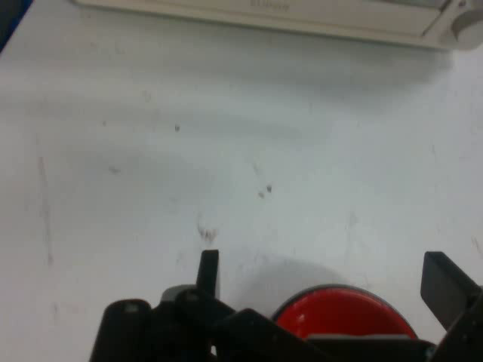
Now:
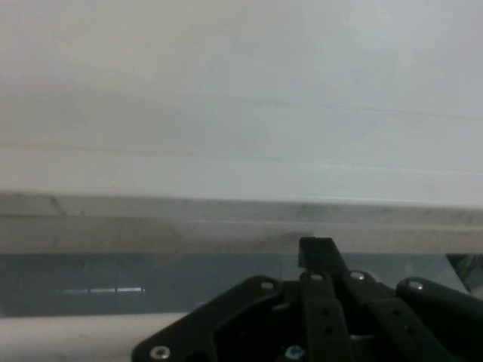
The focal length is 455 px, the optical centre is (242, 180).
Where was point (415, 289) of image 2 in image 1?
out of view
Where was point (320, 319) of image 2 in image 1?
on the gripper
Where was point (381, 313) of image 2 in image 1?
on the gripper
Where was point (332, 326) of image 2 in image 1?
on the gripper
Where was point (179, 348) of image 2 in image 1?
on the gripper
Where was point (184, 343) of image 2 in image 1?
on the gripper
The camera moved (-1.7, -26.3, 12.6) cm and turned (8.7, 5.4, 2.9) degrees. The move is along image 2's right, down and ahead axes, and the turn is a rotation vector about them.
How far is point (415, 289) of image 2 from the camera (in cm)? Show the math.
Same point in image 1: out of view, so can't triangulate
Estimated depth: about 13.3 cm
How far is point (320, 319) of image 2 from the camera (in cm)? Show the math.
Same point in image 1: it moves with the camera, so can't triangulate
Estimated depth: about 10.8 cm
